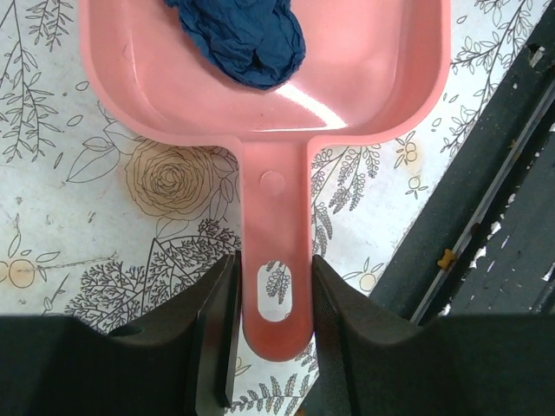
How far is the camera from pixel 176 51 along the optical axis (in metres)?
0.162

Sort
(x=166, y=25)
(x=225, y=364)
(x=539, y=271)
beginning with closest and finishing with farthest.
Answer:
(x=225, y=364) → (x=166, y=25) → (x=539, y=271)

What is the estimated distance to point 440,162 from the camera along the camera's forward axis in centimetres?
17.7

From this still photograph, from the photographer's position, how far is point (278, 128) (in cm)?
16.9

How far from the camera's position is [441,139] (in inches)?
6.97

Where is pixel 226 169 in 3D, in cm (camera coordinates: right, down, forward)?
(-2.3, -1.7, 16.9)

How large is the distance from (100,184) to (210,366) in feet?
0.357

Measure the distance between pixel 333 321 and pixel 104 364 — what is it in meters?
0.058

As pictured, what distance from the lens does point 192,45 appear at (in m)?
0.162

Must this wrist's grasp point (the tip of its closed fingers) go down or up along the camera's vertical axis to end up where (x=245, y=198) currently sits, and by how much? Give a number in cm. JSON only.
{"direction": "up", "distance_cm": 2.4}

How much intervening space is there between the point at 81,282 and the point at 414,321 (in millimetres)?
158

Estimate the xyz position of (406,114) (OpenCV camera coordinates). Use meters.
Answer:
(0.053, -0.038, 0.154)

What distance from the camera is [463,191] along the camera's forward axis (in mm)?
182

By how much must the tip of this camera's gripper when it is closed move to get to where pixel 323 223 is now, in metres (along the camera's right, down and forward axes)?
(0.023, -0.013, 0.024)

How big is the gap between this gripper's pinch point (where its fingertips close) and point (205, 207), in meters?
0.042

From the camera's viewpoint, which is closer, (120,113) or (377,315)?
(377,315)

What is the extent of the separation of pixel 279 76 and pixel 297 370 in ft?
0.439

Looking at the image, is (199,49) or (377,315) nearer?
(377,315)

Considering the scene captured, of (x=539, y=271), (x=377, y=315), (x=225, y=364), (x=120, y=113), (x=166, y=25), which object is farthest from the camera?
(x=539, y=271)

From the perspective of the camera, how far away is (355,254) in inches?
6.89

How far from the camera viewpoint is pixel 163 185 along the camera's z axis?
6.57 inches

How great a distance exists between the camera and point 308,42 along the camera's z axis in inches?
6.60

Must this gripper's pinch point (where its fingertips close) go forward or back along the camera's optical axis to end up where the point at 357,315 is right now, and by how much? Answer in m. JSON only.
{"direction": "back", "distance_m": 0.066}

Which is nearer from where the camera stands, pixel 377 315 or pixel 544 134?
pixel 377 315

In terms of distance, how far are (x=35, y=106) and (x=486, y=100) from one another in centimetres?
20.7

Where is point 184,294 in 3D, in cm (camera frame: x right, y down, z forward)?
(-2.5, 2.3, 10.0)

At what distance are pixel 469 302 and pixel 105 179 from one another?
0.180m
